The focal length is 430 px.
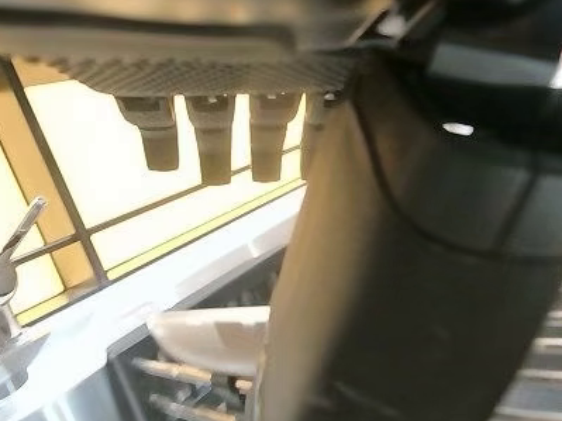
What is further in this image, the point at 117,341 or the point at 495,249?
the point at 117,341

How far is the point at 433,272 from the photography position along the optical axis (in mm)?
56

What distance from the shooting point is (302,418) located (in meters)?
0.076

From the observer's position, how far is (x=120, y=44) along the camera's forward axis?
0.060 meters

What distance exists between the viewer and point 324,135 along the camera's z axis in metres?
0.065

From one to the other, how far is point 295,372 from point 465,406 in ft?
0.087

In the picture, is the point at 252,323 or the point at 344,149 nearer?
the point at 344,149

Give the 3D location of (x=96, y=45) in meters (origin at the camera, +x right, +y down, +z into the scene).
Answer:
(-0.026, -0.023, 0.059)

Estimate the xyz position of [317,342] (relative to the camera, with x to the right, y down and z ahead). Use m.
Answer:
(0.006, 0.021, 0.069)

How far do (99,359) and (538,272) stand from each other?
34.0 cm

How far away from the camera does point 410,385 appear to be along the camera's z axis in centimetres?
6.6

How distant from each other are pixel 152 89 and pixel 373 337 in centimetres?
5.8

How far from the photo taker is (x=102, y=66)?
72mm

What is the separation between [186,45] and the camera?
0.060 metres

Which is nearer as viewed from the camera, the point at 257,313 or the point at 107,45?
the point at 107,45

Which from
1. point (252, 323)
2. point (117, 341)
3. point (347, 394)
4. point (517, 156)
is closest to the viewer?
point (517, 156)

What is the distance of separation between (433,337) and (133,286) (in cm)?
37.0

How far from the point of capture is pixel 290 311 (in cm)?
7.6

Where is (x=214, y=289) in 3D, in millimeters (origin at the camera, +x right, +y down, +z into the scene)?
(-64, 76, 407)

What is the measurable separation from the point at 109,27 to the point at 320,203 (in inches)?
1.53

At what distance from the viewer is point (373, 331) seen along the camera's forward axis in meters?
0.063

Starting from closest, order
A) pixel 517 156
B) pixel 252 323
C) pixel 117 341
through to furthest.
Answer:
pixel 517 156 < pixel 252 323 < pixel 117 341

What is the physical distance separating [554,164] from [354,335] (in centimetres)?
3.4
